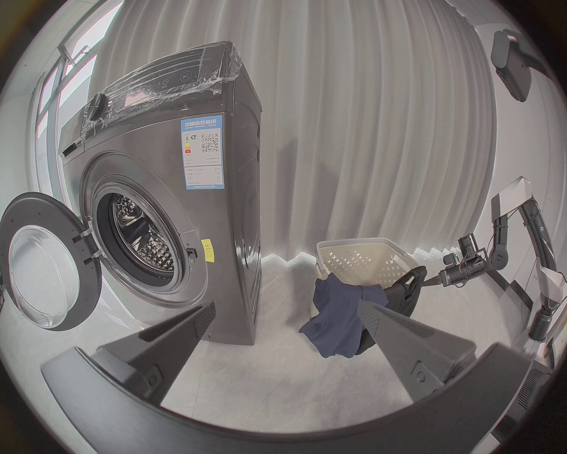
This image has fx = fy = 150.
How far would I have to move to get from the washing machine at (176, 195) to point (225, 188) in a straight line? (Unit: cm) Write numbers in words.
Nine centimetres.
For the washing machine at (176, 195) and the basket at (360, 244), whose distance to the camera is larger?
The basket.
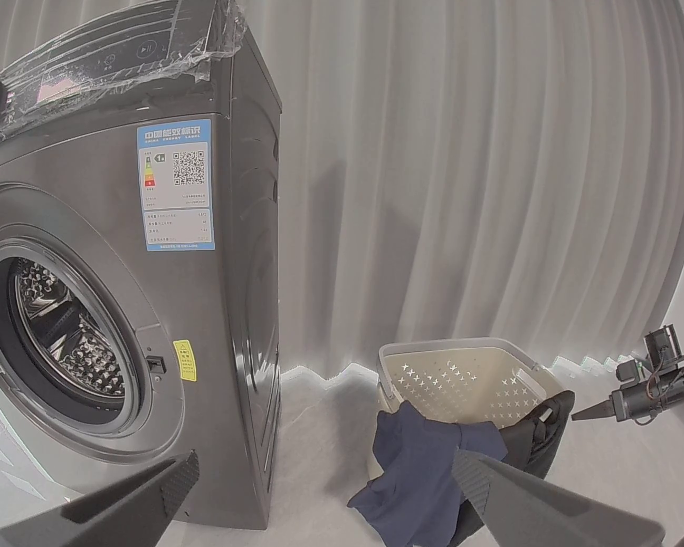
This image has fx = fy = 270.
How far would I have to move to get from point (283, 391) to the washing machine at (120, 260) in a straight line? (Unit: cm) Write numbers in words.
Seventy-eight centimetres.
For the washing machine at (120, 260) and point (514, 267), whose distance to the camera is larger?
Point (514, 267).
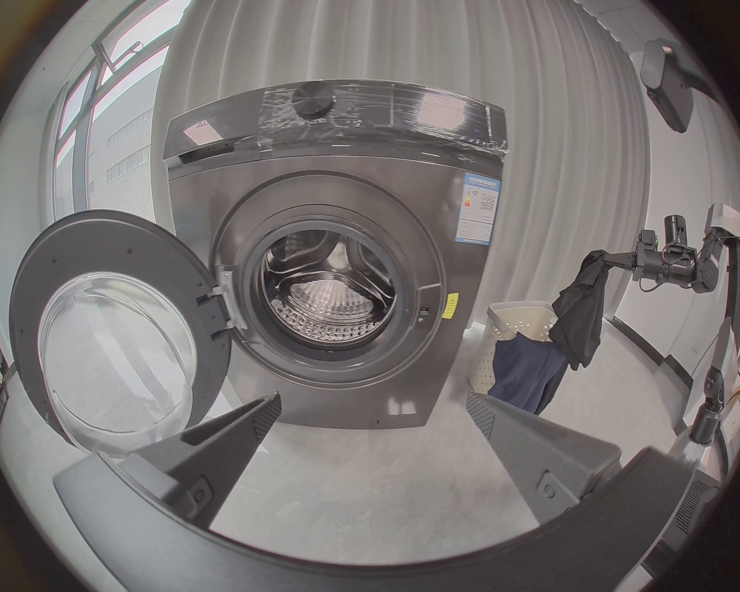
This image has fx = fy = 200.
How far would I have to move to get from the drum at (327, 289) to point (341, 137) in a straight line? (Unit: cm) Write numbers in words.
Forty-nine centimetres.
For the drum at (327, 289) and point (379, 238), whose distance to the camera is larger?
The drum at (327, 289).
